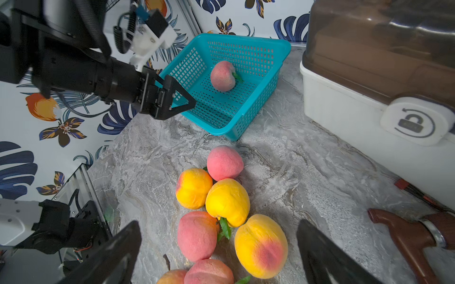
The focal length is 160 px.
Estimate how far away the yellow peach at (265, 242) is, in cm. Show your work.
Actual size ≈ 7.5 cm
Edges: (242, 265), (281, 229)
Size in pixels = √((281 − 242)² + (265 − 229)²) = 53 px
Distance = focal length × actual size ÷ size in pixels = 160 × 7.5 ÷ 53 = 22.6 cm
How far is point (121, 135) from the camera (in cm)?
62.5
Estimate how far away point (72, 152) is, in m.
0.594
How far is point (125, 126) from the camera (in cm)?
70.1
